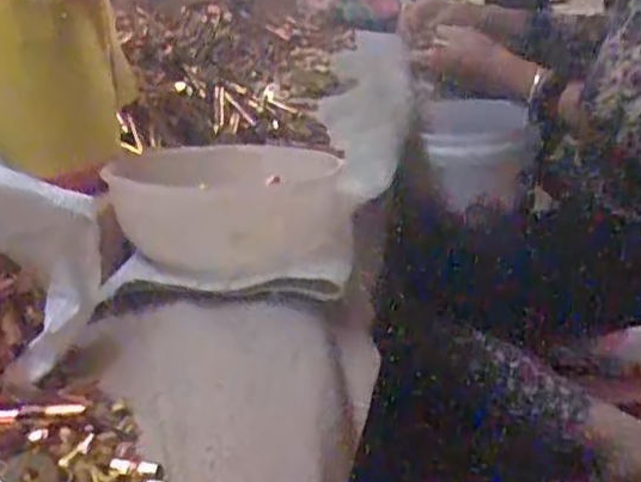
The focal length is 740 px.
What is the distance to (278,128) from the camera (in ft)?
2.344

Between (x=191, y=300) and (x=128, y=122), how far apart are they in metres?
0.208

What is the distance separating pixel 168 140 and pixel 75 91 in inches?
6.29

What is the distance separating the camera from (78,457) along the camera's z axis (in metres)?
0.326

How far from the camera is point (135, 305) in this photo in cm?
42.2

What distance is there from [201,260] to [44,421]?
134 mm

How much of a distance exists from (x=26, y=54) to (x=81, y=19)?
0.129ft

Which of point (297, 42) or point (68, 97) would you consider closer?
point (68, 97)

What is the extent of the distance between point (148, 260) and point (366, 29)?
2.296 ft

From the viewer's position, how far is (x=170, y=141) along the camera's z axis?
604 millimetres

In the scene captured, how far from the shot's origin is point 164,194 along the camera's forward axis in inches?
16.78

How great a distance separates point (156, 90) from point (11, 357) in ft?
0.960

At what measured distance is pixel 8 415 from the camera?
336 millimetres

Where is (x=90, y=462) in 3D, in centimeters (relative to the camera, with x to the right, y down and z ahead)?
(-10.0, 9.5, 32.6)

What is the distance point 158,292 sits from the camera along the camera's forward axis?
0.428 metres

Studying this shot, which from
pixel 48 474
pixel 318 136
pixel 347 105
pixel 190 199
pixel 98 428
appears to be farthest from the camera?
pixel 347 105

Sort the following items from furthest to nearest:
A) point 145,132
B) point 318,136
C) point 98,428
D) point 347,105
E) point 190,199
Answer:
point 347,105, point 318,136, point 145,132, point 190,199, point 98,428

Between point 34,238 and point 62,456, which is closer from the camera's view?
point 62,456

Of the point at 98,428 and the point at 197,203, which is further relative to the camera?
the point at 197,203

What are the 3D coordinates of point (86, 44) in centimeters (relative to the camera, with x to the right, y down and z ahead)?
(-14.6, -12.2, 45.3)

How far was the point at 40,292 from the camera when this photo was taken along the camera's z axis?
0.371 meters

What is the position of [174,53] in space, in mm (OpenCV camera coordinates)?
(-130, -166, 645)

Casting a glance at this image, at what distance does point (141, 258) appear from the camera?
0.447 metres
